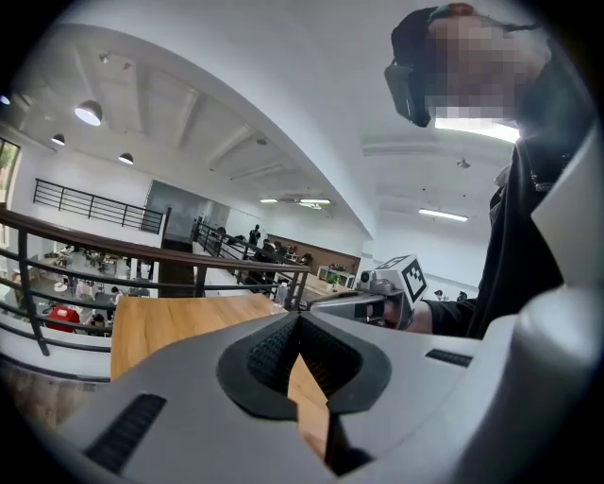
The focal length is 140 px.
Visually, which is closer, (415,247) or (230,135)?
(230,135)

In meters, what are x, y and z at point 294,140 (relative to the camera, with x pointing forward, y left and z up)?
(1.108, 0.043, 0.904)

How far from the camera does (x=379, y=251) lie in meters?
4.156

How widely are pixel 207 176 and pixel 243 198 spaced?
1.692 metres

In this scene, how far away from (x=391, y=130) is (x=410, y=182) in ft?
5.021

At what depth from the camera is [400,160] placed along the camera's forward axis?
224.0 cm

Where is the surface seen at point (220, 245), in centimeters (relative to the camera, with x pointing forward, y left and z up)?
(352.2, 212.1, -8.8)

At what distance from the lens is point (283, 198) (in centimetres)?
534.1

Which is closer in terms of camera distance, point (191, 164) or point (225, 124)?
point (225, 124)

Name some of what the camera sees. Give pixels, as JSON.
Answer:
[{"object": "black railing", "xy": [142, 256]}]

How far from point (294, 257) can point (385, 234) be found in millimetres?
3473

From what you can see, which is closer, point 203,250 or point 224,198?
point 203,250

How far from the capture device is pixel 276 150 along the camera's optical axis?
317.1cm

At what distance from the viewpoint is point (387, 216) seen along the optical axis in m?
4.193

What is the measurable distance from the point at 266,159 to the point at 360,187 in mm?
2703

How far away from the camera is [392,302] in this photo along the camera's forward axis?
0.575 feet

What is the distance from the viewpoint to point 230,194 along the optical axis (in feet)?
17.128

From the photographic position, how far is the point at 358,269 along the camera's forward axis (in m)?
4.468
